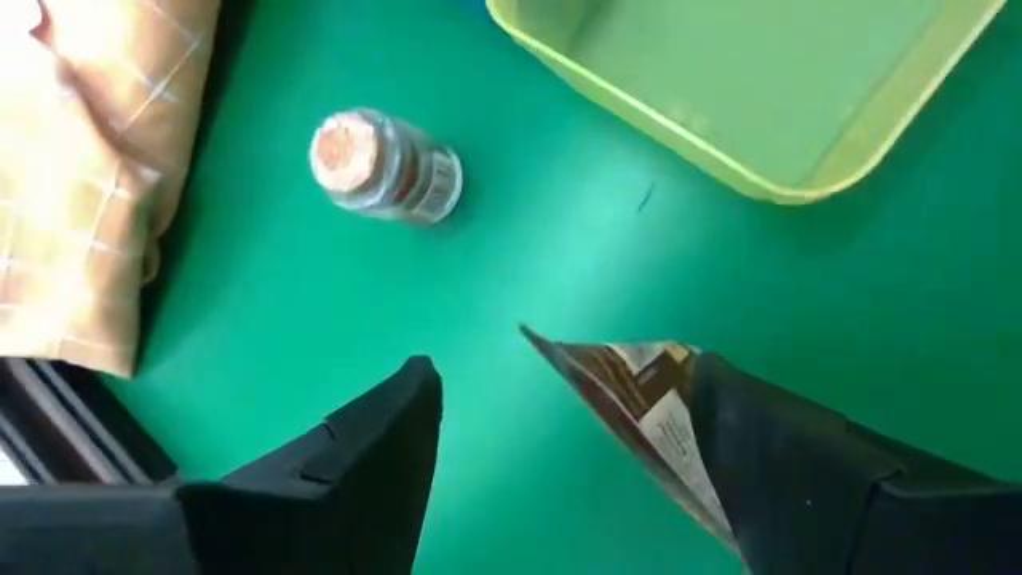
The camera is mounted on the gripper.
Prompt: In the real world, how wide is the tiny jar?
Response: 4.2 cm

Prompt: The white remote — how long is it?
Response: The camera can't see the white remote from here.

